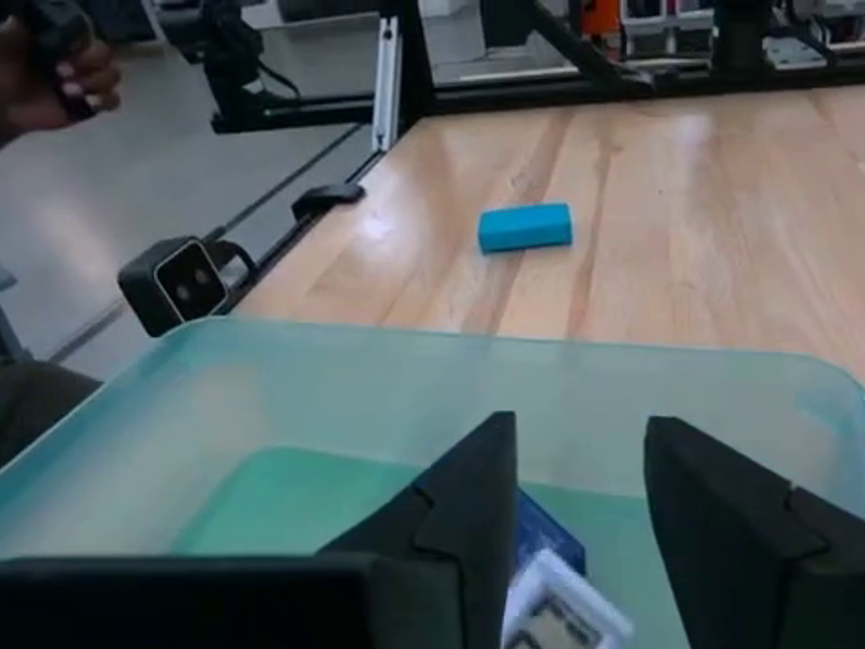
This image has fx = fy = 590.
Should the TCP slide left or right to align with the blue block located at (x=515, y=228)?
left
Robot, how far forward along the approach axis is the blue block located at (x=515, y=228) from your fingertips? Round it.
approximately 29 centimetres
